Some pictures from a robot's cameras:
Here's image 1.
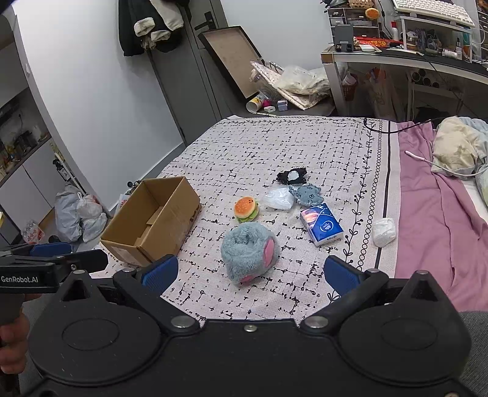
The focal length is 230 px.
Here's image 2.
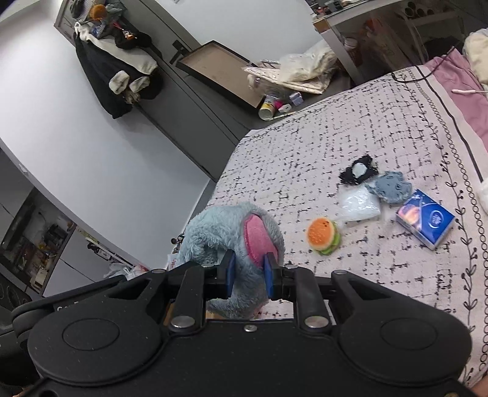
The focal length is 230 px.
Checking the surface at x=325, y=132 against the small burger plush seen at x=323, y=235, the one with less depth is the small burger plush seen at x=323, y=235.
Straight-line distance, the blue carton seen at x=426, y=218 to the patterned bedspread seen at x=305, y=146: 37.5 centimeters.
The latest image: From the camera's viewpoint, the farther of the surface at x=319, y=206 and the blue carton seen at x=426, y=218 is the surface at x=319, y=206.
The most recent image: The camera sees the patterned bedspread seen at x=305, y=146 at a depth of 55.0 centimeters.
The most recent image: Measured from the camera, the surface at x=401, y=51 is 60.6 centimeters away.
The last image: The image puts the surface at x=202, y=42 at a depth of 101.3 centimeters.
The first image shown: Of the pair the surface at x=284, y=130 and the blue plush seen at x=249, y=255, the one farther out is the surface at x=284, y=130.
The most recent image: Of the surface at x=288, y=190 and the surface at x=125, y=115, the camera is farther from the surface at x=125, y=115.
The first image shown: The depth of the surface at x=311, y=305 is 30.9 centimeters.
